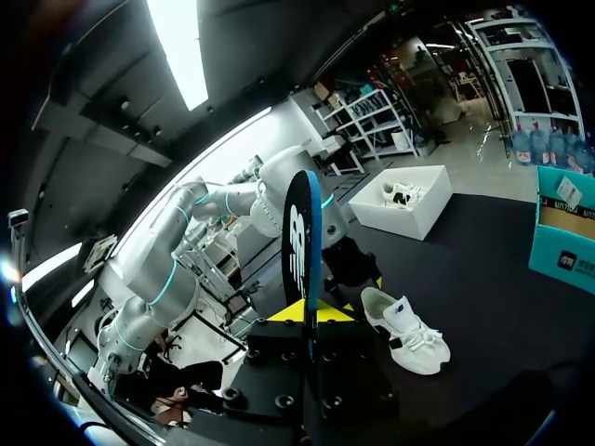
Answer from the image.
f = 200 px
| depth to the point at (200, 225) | 5.4 ft. |
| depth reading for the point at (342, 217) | 1.2 ft. |
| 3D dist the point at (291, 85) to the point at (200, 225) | 15.3 ft. |
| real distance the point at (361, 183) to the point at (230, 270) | 11.0 ft. |
